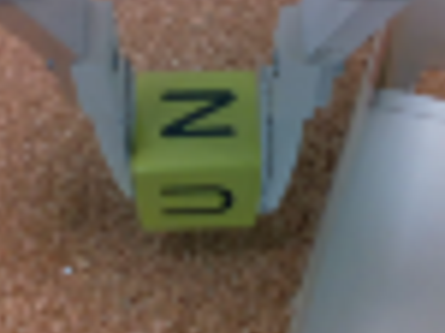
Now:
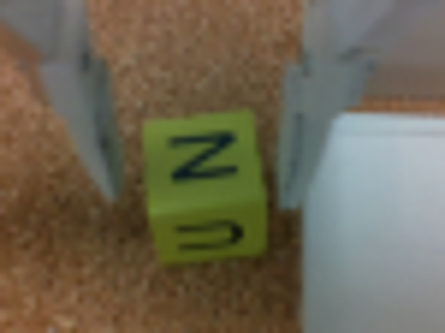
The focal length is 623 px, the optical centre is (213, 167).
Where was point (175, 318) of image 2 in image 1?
[176, 280]
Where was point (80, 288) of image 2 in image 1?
[100, 234]
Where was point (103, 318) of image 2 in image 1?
[114, 266]
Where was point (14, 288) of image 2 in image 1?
[46, 222]
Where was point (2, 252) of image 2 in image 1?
[43, 188]
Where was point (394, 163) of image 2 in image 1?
out of view
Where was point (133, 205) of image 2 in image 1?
hidden
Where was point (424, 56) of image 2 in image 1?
out of view
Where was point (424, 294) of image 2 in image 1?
out of view
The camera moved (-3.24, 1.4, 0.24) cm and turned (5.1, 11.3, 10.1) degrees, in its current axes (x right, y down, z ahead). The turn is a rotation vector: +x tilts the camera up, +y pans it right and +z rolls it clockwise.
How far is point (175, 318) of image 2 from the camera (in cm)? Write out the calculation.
In image 1: (176, 280)
Lens distortion: small
Corrected for the turn = (176, 280) rotated by (-5.1, -11.3, -10.1) degrees = (75, 359)
Parallax in x = 75 − 175 = -100 px
Pixels from centre = 75 − 213 = -138 px
Depth = (focal length × move right − pixels from centre × move ahead) ÷ parallax = (623 × (-3.24) − (-138) × 0.24) ÷ (-100) = (-2018.52 − (-33.12)) ÷ (-100) = -1985.4 ÷ (-100) = 19.9 cm
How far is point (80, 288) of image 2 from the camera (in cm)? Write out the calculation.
In image 1: (100, 234)
Lens distortion: small
Corrected for the turn = (100, 234) rotated by (-5.1, -11.3, -10.1) degrees = (-16, 328)
Parallax in x = -16 − 80 = -96 px
Pixels from centre = -16 − 213 = -229 px
Depth = (focal length × move right − pixels from centre × move ahead) ÷ parallax = (623 × (-3.24) − (-229) × 0.24) ÷ (-96) = (-2018.52 − (-54.96)) ÷ (-96) = -1963.56 ÷ (-96) = 20.5 cm
